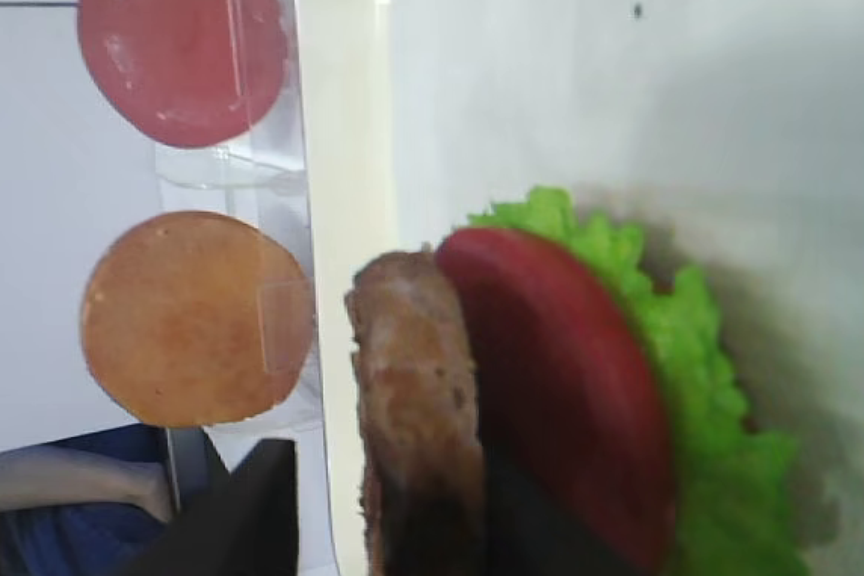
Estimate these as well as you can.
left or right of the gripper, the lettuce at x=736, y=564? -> Right
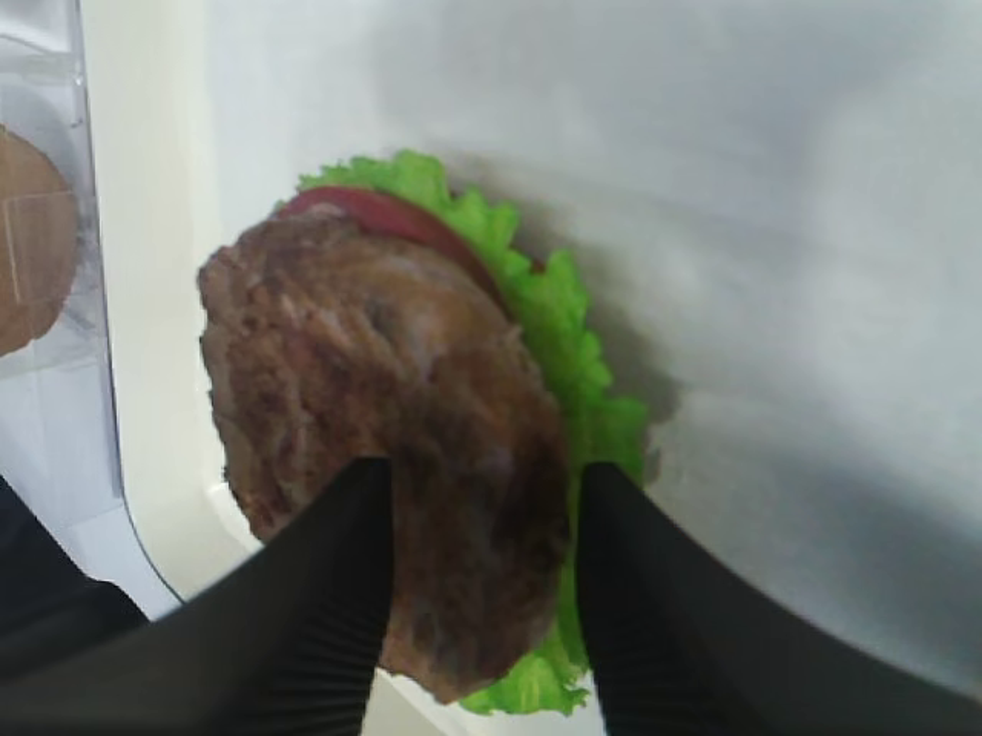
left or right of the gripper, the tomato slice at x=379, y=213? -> Left
